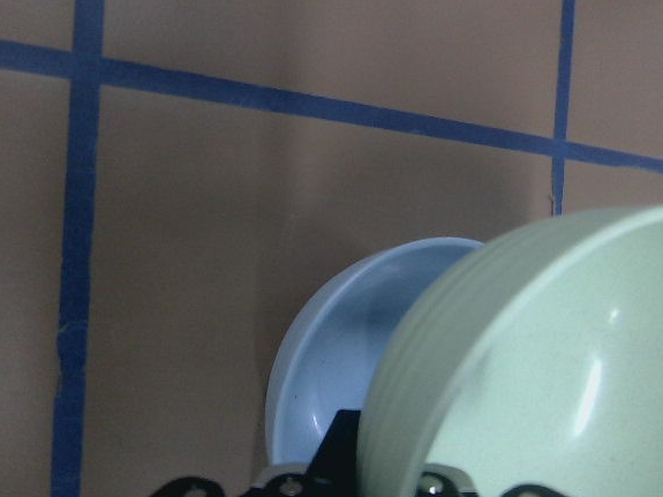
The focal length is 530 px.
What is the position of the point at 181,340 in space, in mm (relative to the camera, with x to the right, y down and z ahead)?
(-60, 37, 212)

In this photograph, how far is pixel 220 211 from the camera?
21.7 cm

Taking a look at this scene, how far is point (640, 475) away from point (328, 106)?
17.8cm

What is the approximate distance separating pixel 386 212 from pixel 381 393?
0.459ft

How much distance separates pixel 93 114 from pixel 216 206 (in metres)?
0.056

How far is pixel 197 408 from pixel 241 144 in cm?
10.9

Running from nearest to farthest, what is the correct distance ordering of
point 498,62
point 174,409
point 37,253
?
point 37,253
point 174,409
point 498,62

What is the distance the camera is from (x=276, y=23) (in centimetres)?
22.4

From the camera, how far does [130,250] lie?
20.2 centimetres

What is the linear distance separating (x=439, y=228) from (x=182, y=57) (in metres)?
0.141

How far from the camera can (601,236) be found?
10.6 cm

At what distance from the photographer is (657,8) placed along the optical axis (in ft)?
1.092

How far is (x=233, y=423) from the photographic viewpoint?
0.222 meters

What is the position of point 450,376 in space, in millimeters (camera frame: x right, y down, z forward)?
(22, 24, 101)

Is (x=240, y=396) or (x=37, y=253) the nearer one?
(x=37, y=253)

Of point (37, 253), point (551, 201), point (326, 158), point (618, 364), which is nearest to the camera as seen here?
point (618, 364)

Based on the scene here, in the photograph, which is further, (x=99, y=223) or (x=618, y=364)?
(x=99, y=223)

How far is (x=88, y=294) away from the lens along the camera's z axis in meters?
0.196

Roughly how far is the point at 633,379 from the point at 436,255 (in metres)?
0.077

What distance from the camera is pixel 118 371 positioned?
20.2cm

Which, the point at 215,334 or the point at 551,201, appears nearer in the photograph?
the point at 215,334

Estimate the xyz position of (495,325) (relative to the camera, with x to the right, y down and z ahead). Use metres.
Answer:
(0.030, 0.014, 0.100)

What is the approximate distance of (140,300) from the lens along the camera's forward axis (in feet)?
0.670
